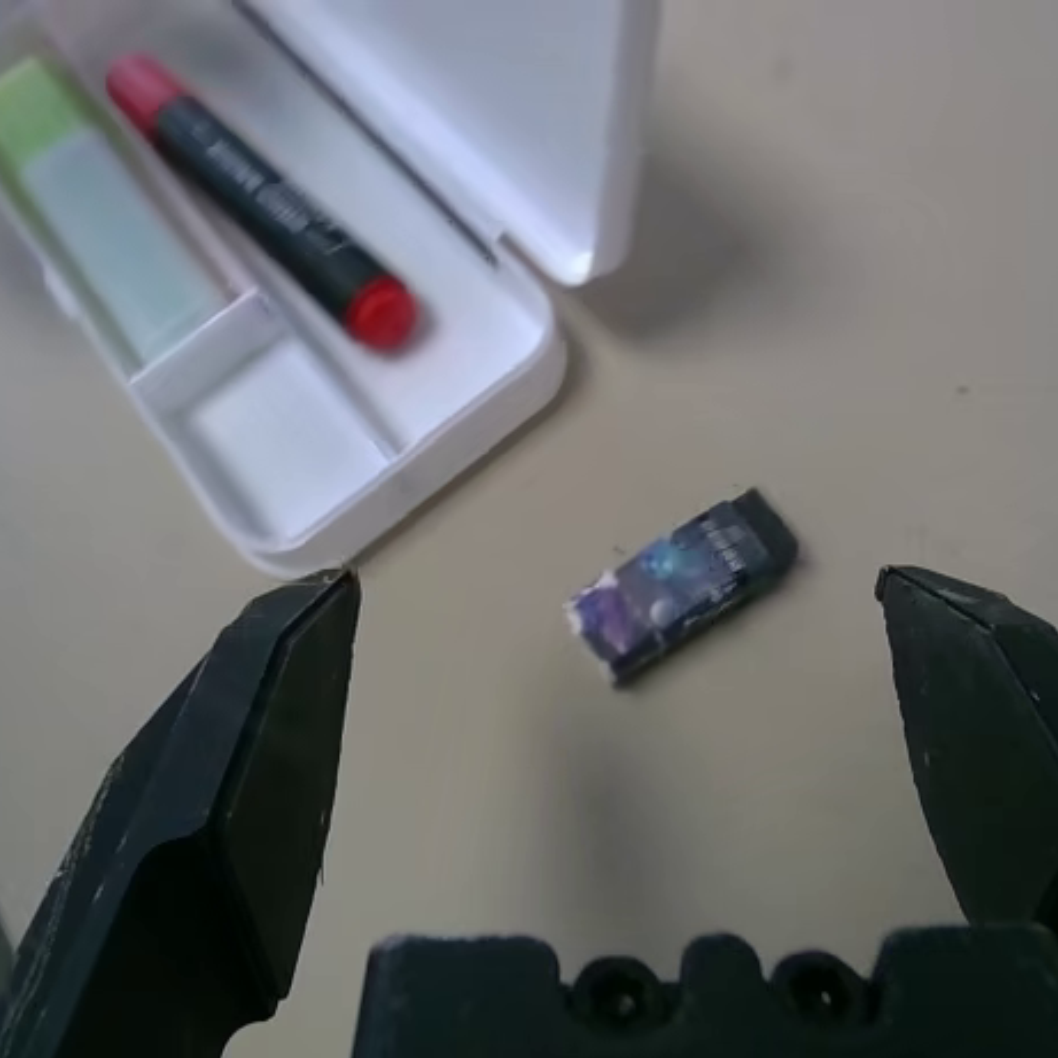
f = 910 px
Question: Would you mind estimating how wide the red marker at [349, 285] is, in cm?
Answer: Maybe 1.5 cm.

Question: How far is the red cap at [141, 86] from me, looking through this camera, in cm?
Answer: Close to 23.7 cm.

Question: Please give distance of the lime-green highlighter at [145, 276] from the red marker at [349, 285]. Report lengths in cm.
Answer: That's roughly 6.6 cm.

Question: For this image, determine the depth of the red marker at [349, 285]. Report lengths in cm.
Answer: Its depth is about 20.0 cm.

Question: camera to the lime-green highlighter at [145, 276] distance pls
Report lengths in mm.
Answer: 228 mm.

